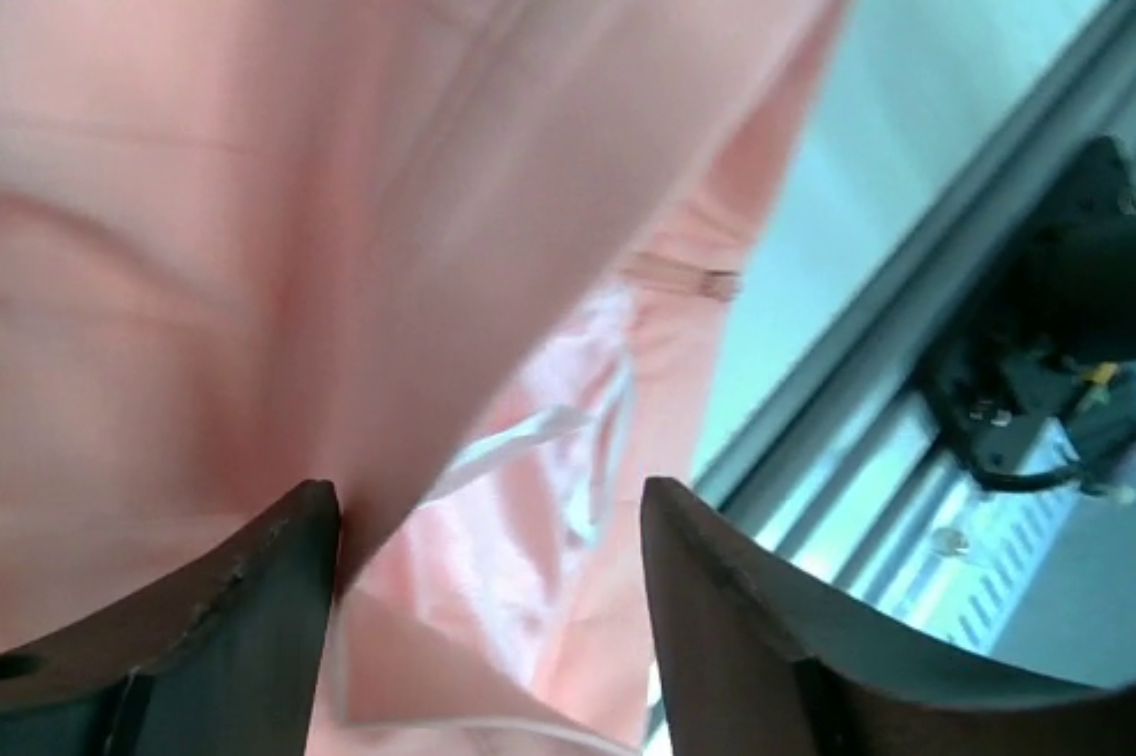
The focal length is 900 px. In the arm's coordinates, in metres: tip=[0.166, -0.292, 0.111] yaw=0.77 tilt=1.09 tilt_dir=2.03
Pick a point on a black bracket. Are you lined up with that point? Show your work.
Black bracket: pixel (1091, 321)
Where the gripper would land if lowered vertically: (445, 503)
Gap right in the picture ≈ 0.330 m
Gap up in the picture ≈ 0.074 m
Picture right, in the arm's axes = (cos(yaw), sin(yaw)) = (cos(0.77), sin(0.77)) = (0.718, 0.696)
Picture up, in the arm's axes = (-sin(yaw), cos(yaw)) = (-0.696, 0.718)
Move = gap right × picture right + gap up × picture up = 0.330 × (0.718, 0.696) + 0.074 × (-0.696, 0.718) = (0.185, 0.283) m
Goal = tip + move = (0.166, -0.292) + (0.185, 0.283) = (0.351, -0.009) m
Distance to move = √(0.185² + 0.283²) = 0.338 m
Lined up (within 0.02 m)? 0.338 ≥ 0.02, so no
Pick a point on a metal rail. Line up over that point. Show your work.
Metal rail: pixel (860, 459)
Where the gripper would land if lowered vertically: (445, 503)
Gap right in the picture ≈ 0.225 m
Gap up in the picture ≈ 0.016 m
Picture right, in the arm's axes = (cos(yaw), sin(yaw)) = (cos(0.77), sin(0.77)) = (0.718, 0.696)
Picture up, in the arm's axes = (-sin(yaw), cos(yaw)) = (-0.696, 0.718)
Move = gap right × picture right + gap up × picture up = 0.225 × (0.718, 0.696) + 0.016 × (-0.696, 0.718) = (0.150, 0.168) m
Goal = tip + move = (0.166, -0.292) + (0.150, 0.168) = (0.316, -0.124) m
Distance to move = √(0.150² + 0.168²) = 0.225 m
Already lined up (within 0.02 m)? 0.225 ≥ 0.02, so no
